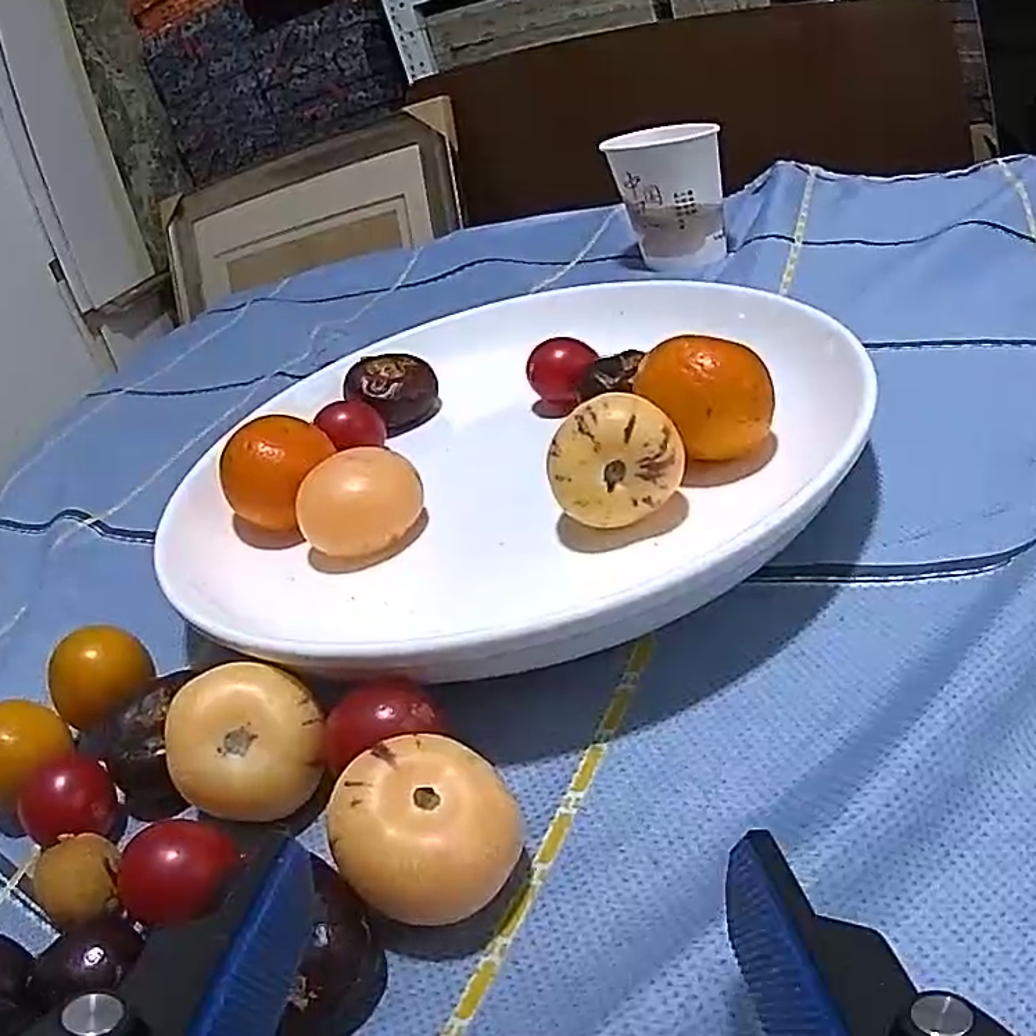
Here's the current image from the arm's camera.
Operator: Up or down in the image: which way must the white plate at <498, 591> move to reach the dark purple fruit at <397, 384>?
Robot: up
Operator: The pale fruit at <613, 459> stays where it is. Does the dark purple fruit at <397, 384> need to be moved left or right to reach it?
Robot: right
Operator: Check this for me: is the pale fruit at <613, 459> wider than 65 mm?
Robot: No
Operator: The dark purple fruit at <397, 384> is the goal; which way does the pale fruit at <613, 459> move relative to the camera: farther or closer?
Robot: farther
